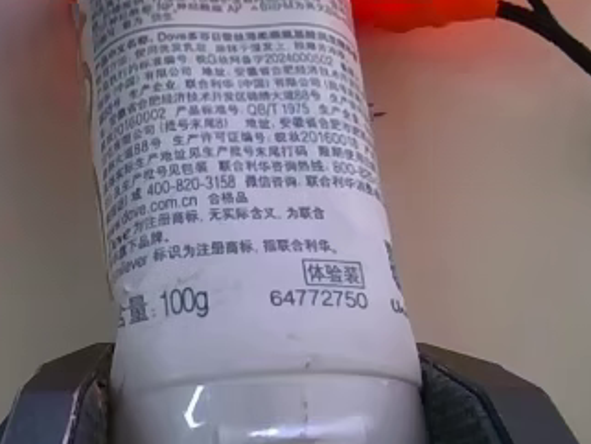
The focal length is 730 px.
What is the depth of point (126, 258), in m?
0.088
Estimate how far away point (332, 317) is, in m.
0.081
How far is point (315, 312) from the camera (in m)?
0.081
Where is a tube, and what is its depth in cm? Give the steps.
Position in the image: (225, 163)
Endpoints: (99, 213), (380, 193)
Span in the image = sqrt((380 - 99)**2 + (213 - 193)**2) = 282 px
Actual span ~ 3.6 cm
Depth = focal length * actual span / span in the image = 730 * 3.6 / 282 = 9.3 cm
